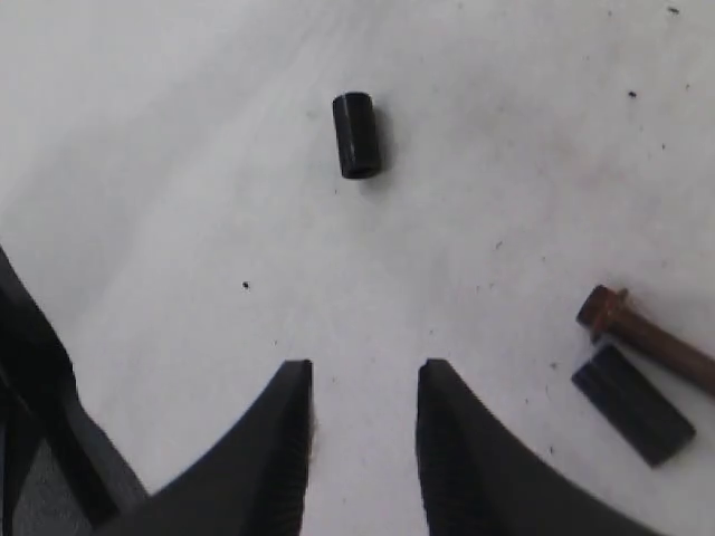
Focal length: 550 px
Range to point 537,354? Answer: Approx. 19.7 cm
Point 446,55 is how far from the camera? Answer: Approx. 23.3 cm
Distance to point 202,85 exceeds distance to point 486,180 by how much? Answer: Approx. 9.3 cm
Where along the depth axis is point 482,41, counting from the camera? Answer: Approx. 22.6 cm
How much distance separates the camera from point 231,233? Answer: Approx. 28.2 cm
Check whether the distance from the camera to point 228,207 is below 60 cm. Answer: Yes
